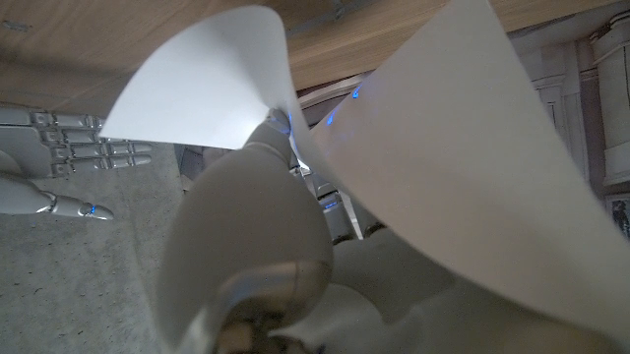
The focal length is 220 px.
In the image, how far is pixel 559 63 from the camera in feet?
1.33

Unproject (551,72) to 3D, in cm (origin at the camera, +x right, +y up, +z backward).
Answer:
(45.2, 19.2, -41.1)

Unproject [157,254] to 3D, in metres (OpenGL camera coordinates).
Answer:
(-0.553, -0.233, -0.787)

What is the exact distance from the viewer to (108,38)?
26.9cm

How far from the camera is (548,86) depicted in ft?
1.36

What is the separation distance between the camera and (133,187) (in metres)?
0.74

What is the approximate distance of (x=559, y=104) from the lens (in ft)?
1.36

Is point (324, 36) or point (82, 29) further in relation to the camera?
point (324, 36)

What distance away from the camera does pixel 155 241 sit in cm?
78.4

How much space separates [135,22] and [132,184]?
0.65 m

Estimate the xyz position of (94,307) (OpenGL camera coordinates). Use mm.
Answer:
(-630, -330, -636)

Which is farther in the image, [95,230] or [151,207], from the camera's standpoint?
[151,207]

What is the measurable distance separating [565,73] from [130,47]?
2.354ft

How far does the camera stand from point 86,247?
0.63 metres

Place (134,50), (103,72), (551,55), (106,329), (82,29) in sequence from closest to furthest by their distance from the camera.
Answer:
1. (82,29)
2. (134,50)
3. (103,72)
4. (551,55)
5. (106,329)

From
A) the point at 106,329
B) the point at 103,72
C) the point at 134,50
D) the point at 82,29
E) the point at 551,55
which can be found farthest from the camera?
the point at 106,329

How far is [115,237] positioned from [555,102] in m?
1.16

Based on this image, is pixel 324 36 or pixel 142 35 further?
pixel 324 36

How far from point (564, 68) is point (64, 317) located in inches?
49.34

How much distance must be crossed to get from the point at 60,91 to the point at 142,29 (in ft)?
0.92

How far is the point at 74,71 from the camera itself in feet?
1.08

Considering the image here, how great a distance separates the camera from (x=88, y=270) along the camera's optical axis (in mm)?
631

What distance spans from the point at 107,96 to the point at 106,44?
0.23 m
